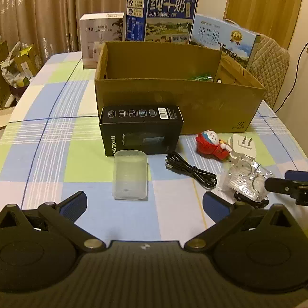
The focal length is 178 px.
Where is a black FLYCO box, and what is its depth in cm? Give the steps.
Location: (141, 131)
Endpoints: (100, 131), (181, 129)
Size in pixels = sqrt((181 - 100)**2 + (131 - 129)**2) = 81 px
Actual size ~ 12.7 cm
Distance = focal length * actual size / size in pixels = 178 * 12.7 / 81 = 27.9 cm
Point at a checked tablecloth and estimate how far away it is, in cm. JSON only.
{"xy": [55, 147], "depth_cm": 31.5}
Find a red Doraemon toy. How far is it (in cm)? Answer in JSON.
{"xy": [211, 144], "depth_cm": 30.0}
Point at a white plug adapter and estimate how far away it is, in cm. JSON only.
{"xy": [243, 147], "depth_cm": 31.3}
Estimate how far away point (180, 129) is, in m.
0.280
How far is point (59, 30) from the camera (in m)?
1.167
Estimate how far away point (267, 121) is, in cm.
43.1
